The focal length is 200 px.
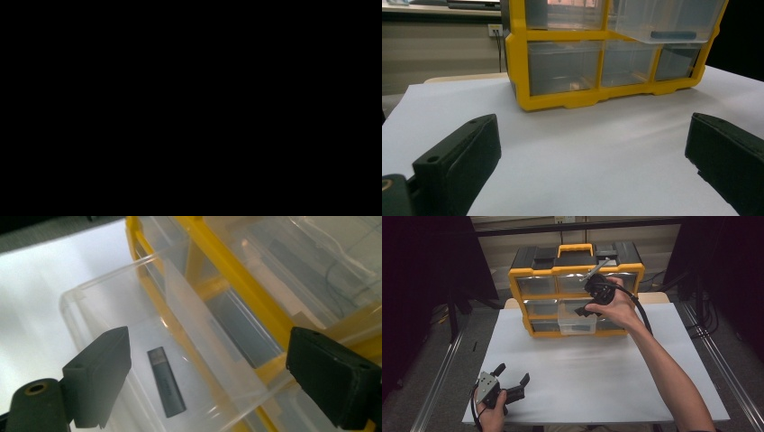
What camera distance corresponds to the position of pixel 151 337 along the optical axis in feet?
1.05

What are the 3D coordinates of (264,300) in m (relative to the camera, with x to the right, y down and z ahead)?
(0.043, -0.013, 0.114)

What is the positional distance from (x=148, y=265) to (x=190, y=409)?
0.21 meters

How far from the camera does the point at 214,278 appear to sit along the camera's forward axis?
0.23 metres

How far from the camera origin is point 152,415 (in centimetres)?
27.1

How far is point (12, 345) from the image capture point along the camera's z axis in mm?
294

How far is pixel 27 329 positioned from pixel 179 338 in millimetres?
241

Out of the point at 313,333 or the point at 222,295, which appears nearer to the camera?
the point at 313,333

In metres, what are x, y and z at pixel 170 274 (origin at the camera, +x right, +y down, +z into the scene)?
(-0.016, -0.039, 0.154)

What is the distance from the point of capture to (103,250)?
39.5 centimetres

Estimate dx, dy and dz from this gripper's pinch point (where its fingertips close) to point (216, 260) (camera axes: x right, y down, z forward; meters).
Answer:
(0.009, -0.049, 0.019)

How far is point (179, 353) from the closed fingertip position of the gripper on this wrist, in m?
0.21

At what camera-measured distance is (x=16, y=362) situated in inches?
11.19

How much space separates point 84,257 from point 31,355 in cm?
20.0

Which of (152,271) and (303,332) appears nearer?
(303,332)

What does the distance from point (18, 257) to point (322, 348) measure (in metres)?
0.49

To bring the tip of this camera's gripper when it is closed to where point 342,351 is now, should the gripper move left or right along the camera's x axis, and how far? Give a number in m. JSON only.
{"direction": "right", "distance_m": 0.045}

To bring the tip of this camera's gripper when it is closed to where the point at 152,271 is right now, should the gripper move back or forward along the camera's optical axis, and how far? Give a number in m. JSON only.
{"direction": "forward", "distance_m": 0.044}

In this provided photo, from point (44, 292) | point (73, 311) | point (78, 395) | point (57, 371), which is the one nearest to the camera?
point (78, 395)

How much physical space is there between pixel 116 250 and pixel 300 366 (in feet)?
1.34

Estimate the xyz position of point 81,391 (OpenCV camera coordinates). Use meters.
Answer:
(-0.035, 0.022, 0.063)

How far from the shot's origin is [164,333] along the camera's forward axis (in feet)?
1.07

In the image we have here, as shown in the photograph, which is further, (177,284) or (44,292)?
(44,292)

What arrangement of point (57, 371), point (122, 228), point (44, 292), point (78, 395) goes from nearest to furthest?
point (78, 395) < point (57, 371) < point (44, 292) < point (122, 228)

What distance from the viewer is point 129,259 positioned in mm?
389

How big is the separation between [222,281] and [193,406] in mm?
179

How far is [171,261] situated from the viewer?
0.16 m
